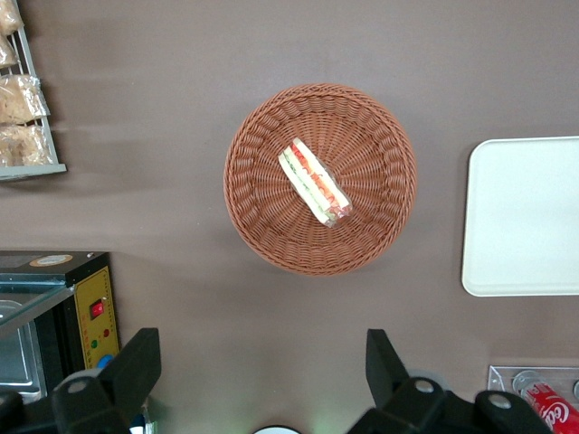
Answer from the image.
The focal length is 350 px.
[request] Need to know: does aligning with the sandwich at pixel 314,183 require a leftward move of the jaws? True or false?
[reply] False.
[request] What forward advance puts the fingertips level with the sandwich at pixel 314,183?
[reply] Around 34.2 centimetres.
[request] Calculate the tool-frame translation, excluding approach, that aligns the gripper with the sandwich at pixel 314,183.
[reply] Right: 4.5 centimetres; up: 5.1 centimetres.
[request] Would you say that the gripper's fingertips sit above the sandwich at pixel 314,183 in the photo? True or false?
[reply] False.
